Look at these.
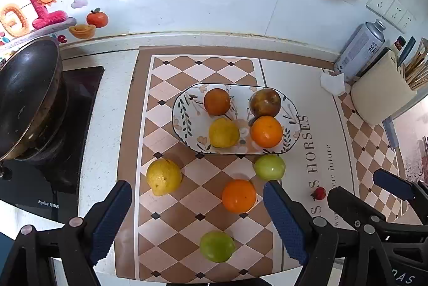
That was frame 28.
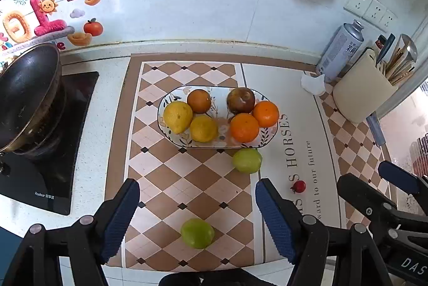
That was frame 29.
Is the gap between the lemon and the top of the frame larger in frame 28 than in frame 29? yes
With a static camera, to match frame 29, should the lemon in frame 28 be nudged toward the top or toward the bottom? toward the top
